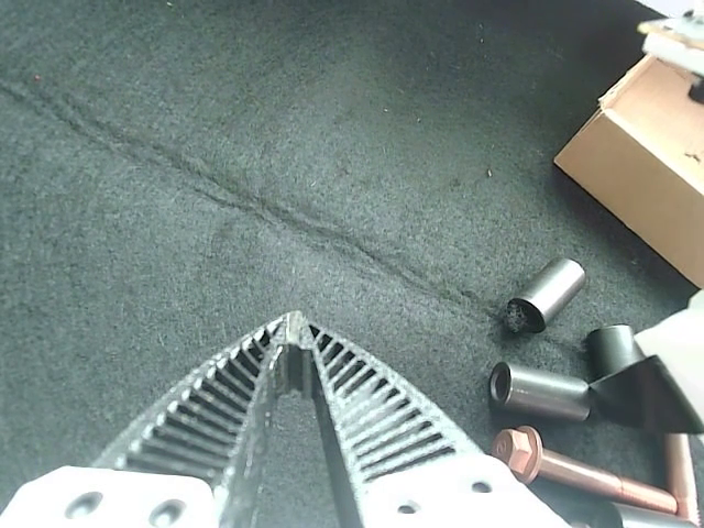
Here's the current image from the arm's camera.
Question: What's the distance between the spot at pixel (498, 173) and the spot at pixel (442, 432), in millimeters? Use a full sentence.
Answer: As the crow flies, the spot at pixel (498, 173) to the spot at pixel (442, 432) is 267 millimeters.

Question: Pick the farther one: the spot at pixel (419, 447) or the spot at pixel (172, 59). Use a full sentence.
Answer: Of the spot at pixel (419, 447) and the spot at pixel (172, 59), the more remote from the camera is the spot at pixel (172, 59).

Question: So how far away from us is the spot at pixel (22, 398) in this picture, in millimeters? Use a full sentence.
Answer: The spot at pixel (22, 398) has a depth from the camera of 220 millimeters.

